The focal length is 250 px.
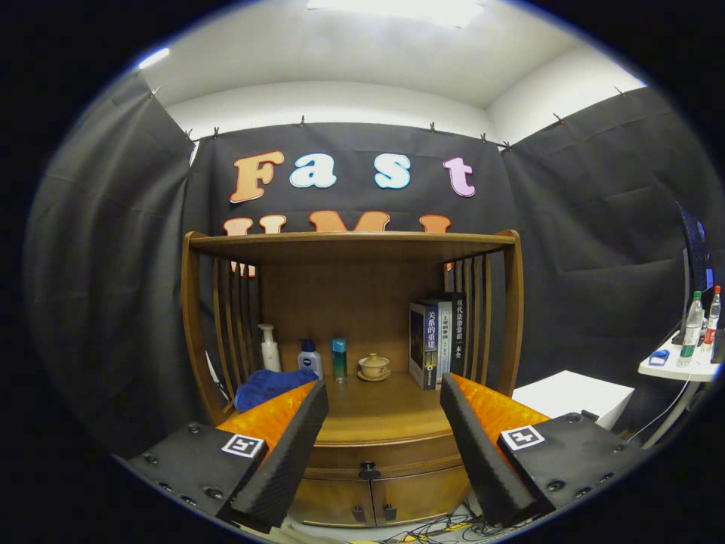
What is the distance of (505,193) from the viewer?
123.0 centimetres

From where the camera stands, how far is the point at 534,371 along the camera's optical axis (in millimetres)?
1022

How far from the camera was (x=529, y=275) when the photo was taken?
1140 millimetres

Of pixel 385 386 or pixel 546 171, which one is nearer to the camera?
pixel 385 386

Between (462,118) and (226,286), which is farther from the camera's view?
(462,118)

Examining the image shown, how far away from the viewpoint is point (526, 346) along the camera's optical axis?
1.099m

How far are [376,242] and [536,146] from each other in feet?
5.181

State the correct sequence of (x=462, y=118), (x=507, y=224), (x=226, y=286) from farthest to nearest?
(x=462, y=118), (x=507, y=224), (x=226, y=286)

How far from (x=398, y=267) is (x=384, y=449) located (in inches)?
21.33

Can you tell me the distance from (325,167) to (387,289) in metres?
0.804

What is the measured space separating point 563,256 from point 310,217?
1.271m

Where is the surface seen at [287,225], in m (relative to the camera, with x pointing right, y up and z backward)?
(-0.337, 0.238, -1.055)

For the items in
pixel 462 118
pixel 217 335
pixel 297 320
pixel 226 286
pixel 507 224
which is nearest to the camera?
pixel 217 335

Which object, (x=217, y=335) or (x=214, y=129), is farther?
(x=214, y=129)

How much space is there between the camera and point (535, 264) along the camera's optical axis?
1.117m

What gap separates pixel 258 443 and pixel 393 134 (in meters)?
1.491

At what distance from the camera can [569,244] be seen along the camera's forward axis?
93.2 centimetres

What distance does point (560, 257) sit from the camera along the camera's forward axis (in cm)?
97.9

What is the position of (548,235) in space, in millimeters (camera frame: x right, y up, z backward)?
(998, 243, -1052)

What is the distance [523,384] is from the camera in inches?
41.89

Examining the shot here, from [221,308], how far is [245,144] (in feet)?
3.866

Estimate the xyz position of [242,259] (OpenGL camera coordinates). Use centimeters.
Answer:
(-27.5, 3.5, -51.7)

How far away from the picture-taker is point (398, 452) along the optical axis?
1.050ft
